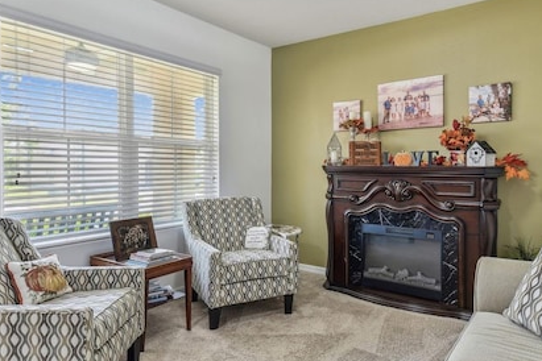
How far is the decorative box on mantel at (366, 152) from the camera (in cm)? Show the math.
Opposite edges: (348, 152), (381, 152)
Physical size ≈ 31.7 cm
Size in pixels = 381 − 348 = 33 px
Focal length ≈ 390 px
Distance from the camera = focal length × physical size / size in pixels = 390 × 31.7 / 33 = 374.6 cm
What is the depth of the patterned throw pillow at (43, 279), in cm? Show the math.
Opposite edges: (13, 288), (62, 270)
Physical size ≈ 28.5 cm
Size in pixels = √((62 − 13)² + (288 − 270)²) = 52 px
Distance from the camera = focal length × physical size / size in pixels = 390 × 28.5 / 52 = 213.8 cm
